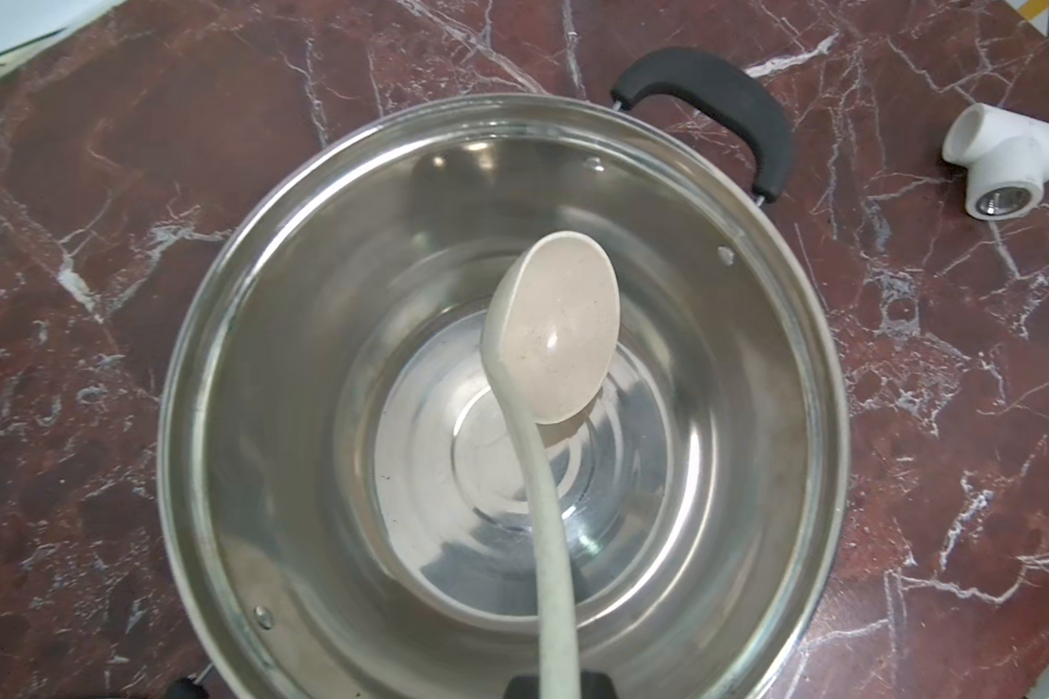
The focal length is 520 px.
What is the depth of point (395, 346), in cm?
29.0
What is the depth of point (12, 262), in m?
0.33
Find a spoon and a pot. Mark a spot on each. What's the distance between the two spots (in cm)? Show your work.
Spoon: pixel (550, 333), depth ≈ 25.6 cm
Pot: pixel (346, 511), depth ≈ 26.1 cm
Offset across the image ≈ 13.3 cm
Depth offset = 26.1 - 25.6 = 0.5 cm
Total distance = √(offset across the image² + depth offset²) = √(13.3² + 0.5²) = 13.3 cm
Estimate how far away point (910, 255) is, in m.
0.35
